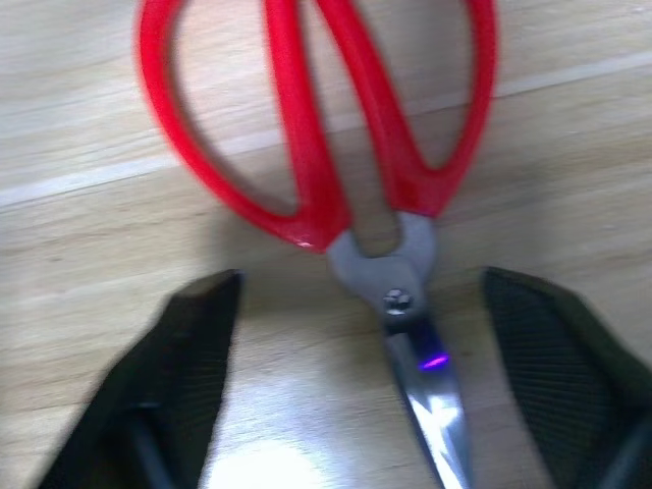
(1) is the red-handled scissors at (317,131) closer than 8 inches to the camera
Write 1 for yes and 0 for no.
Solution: 1
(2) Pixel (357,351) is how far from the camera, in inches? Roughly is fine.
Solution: 4 inches
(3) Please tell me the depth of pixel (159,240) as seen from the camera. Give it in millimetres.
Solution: 113 millimetres
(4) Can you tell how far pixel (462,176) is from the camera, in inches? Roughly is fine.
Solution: 4 inches
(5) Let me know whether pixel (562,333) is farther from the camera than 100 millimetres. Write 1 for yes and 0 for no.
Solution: 0
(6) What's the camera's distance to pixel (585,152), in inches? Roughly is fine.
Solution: 4 inches
